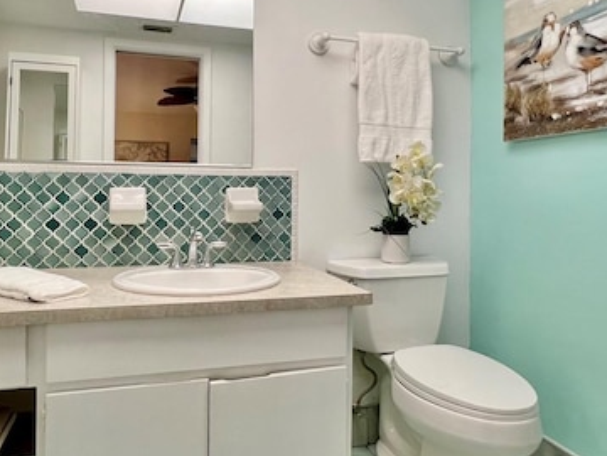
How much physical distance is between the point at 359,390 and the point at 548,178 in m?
1.09

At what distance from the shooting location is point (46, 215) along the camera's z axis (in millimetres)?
1465

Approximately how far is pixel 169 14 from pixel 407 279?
131 cm

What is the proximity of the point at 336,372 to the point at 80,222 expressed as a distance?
0.97 m

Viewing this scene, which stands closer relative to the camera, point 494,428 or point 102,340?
point 102,340

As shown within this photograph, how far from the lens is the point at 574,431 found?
1721 millimetres

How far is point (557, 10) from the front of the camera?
161 centimetres

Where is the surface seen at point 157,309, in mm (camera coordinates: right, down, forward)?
(-352, 189, 1071)

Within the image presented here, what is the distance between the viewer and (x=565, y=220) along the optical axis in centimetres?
170

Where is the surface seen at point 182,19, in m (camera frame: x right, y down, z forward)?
(-0.45, -0.77, 1.59)

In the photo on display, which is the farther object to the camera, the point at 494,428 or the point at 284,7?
the point at 284,7

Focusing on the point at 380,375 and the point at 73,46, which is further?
the point at 380,375

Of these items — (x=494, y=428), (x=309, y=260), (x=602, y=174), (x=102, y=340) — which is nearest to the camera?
(x=102, y=340)

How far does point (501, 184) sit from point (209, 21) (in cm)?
133

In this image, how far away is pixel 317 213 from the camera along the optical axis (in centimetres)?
184

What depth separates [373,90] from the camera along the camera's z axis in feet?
5.85

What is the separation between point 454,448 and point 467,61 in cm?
152

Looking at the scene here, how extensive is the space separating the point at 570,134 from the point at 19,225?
1.88 meters

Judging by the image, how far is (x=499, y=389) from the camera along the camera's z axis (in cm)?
142

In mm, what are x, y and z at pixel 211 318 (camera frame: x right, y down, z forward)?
(-238, 220, 1152)

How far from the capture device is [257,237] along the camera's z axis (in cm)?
174

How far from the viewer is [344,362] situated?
51.7 inches

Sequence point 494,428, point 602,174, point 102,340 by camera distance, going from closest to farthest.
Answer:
point 102,340 → point 494,428 → point 602,174
